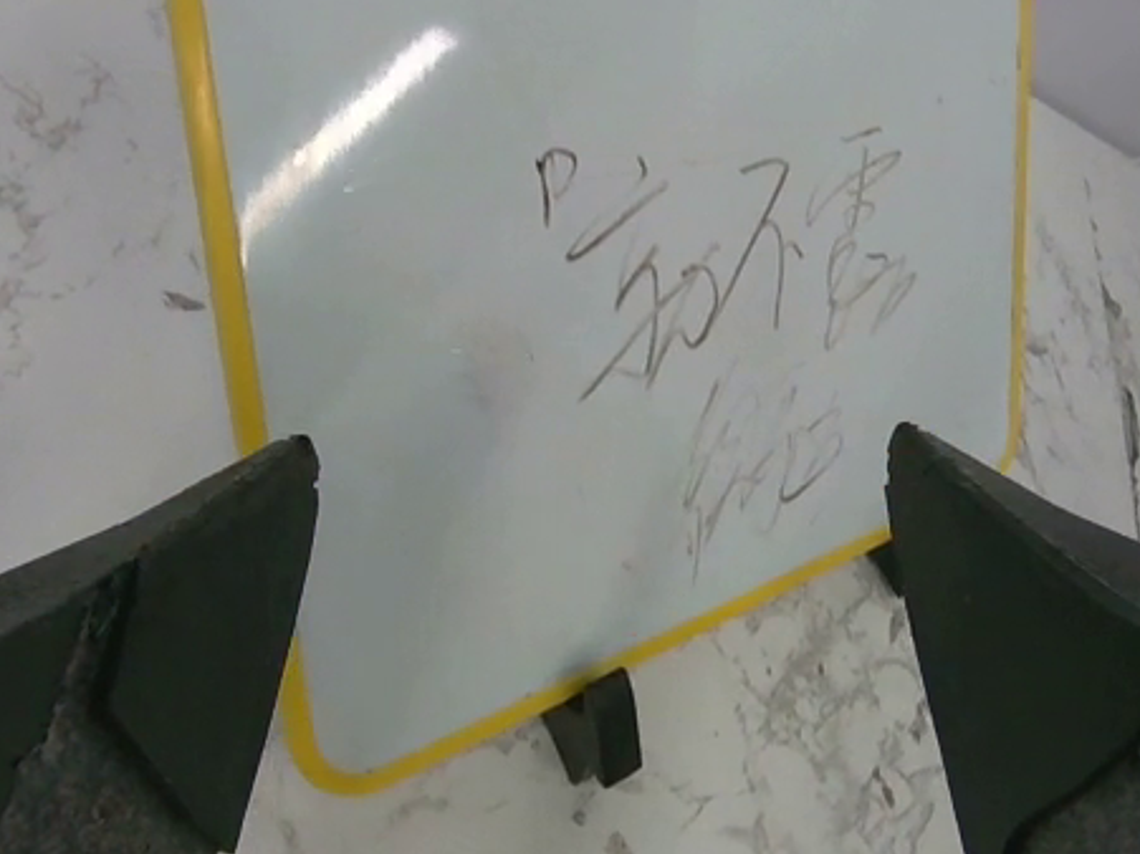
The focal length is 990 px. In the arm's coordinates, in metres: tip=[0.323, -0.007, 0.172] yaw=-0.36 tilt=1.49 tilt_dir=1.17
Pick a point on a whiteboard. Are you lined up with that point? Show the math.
Whiteboard: at (610, 193)
Going straight down, the gripper lands at: (389, 663)
Gap right in the picture ≈ 0.027 m
Gap up in the picture ≈ 0.107 m
Picture right, in the arm's axes = (cos(yaw), sin(yaw)) = (cos(-0.36), sin(-0.36)) = (0.936, -0.352)
Picture up, in the arm's axes = (-sin(yaw), cos(yaw)) = (0.352, 0.936)
Move = gap right × picture right + gap up × picture up = 0.027 × (0.936, -0.352) + 0.107 × (0.352, 0.936) = (0.063, 0.091) m
Goal = tip + move = (0.323, -0.007) + (0.063, 0.091) = (0.386, 0.084) m
Length of the move = √(0.063² + 0.091²) = 0.111 m
Lined up (within 0.02 m)? 0.111 ≥ 0.02, so no
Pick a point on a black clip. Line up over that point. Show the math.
Black clip: at (592, 723)
Going straight down, the gripper lands at: (389, 663)
Gap right in the picture ≈ 0.057 m
Gap up in the picture ≈ -0.005 m
Picture right, in the arm's axes = (cos(yaw), sin(yaw)) = (cos(-0.36), sin(-0.36)) = (0.936, -0.352)
Picture up, in the arm's axes = (-sin(yaw), cos(yaw)) = (0.352, 0.936)
Move = gap right × picture right + gap up × picture up = 0.057 × (0.936, -0.352) + (-0.005) × (0.352, 0.936) = (0.052, -0.025) m
Goal = tip + move = (0.323, -0.007) + (0.052, -0.025) = (0.375, -0.032) m
Length of the move = √(0.052² + (-0.025)²) = 0.058 m
Lined up before moving (within 0.02 m)? 0.058 ≥ 0.02, so no
